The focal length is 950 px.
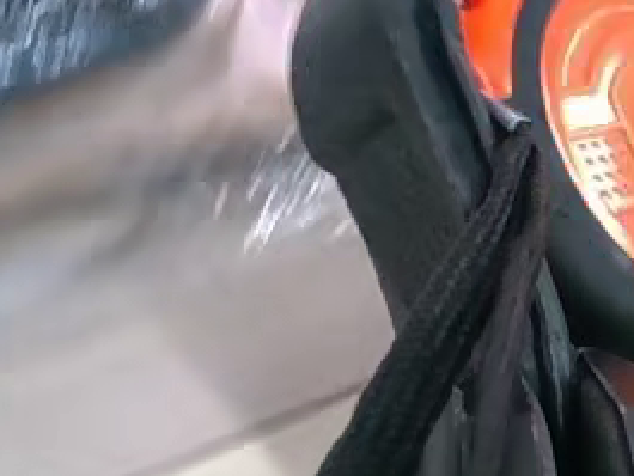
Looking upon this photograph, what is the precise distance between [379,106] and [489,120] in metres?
0.012

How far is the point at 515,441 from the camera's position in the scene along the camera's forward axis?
70mm

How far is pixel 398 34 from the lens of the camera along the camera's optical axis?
95 millimetres

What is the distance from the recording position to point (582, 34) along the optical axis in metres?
0.108

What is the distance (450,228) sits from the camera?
0.296ft

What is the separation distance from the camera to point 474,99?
0.095 meters

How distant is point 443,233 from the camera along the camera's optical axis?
9.1 centimetres

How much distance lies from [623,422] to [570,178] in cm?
3.3

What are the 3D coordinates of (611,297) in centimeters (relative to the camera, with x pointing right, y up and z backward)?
(3.0, -0.6, -9.5)

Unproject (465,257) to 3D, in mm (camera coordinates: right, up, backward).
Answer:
(12, -2, -77)

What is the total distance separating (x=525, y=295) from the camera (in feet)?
0.265

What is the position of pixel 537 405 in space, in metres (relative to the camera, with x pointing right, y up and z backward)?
(0.018, -0.014, -0.078)

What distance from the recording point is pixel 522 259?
0.268 feet

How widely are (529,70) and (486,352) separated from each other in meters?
0.040

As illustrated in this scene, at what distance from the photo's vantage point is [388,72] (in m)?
0.097
